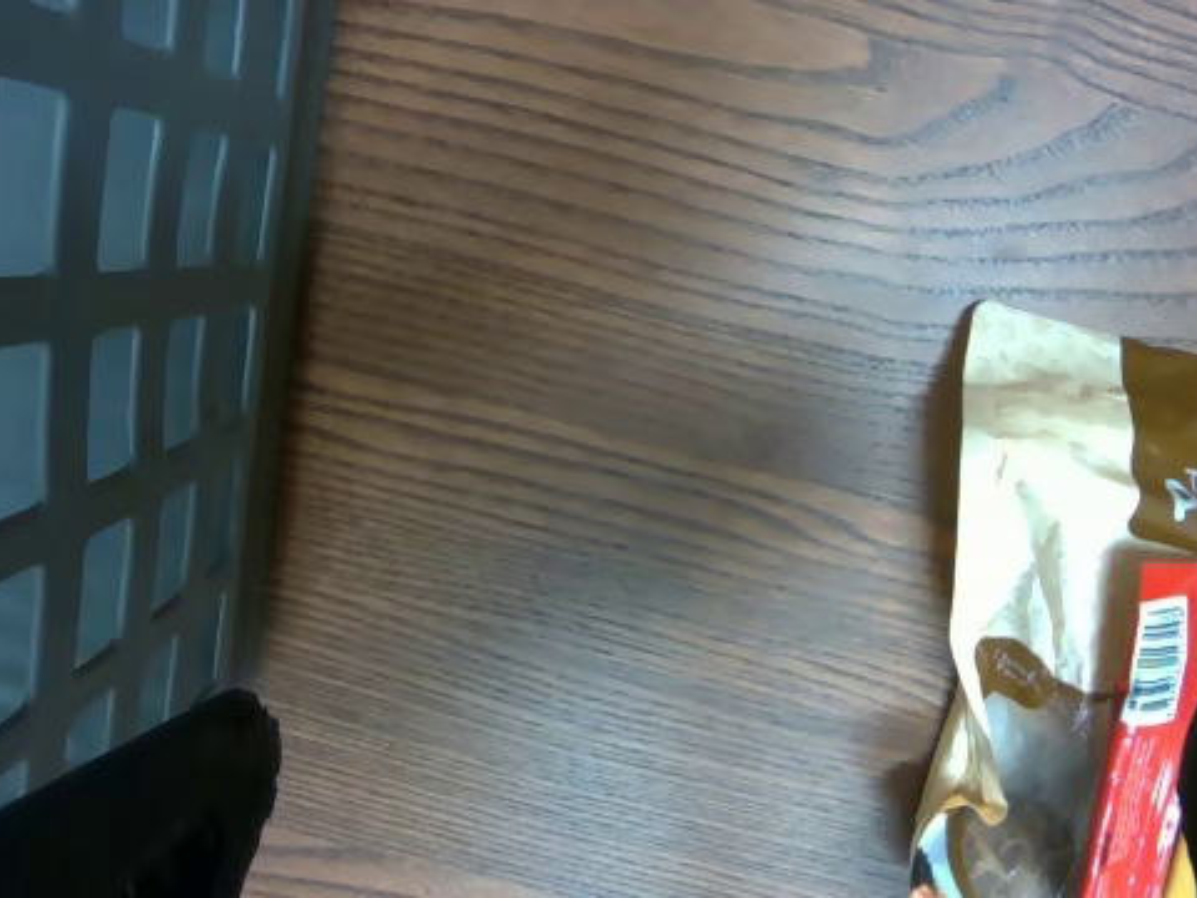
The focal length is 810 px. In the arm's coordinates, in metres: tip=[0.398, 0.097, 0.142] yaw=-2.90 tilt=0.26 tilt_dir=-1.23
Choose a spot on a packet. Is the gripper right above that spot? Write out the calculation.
Packet: pixel (1153, 452)
Where the gripper would land: (723, 465)
Error right in the image: about 0.113 m
Error up in the image: about 0.011 m
Image right, in the arm's axes = (cos(yaw), sin(yaw)) = (cos(-2.90), sin(-2.90)) = (-0.971, -0.239)
Image up, in the arm's axes = (-sin(yaw), cos(yaw)) = (0.239, -0.971)
Move = error right * image right + error up * image up = 0.113 * (-0.971, -0.239) + 0.011 * (0.239, -0.971) = (-0.107, -0.038) m
New position = tip + move = (0.398, 0.097) + (-0.107, -0.038) = (0.291, 0.059) m
Distance to move = sqrt((-0.107)^2 + (-0.038)^2) = 0.114 m
Lined up (within 0.02 m)? 0.114 >= 0.02, so no
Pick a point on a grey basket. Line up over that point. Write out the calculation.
Grey basket: pixel (113, 113)
Where the gripper would land: (723, 465)
Error right in the image: about -0.106 m
Error up in the image: about 0.081 m
Image right, in the arm's axes = (cos(yaw), sin(yaw)) = (cos(-2.90), sin(-2.90)) = (-0.971, -0.239)
Image up, in the arm's axes = (-sin(yaw), cos(yaw)) = (0.239, -0.971)
Move = error right * image right + error up * image up = -0.106 * (-0.971, -0.239) + 0.081 * (0.239, -0.971) = (0.122, -0.053) m
New position = tip + move = (0.398, 0.097) + (0.122, -0.053) = (0.520, 0.044) m
Distance to move = sqrt(0.122^2 + (-0.053)^2) = 0.133 m
Already lined up (within 0.02 m)? 0.133 >= 0.02, so no
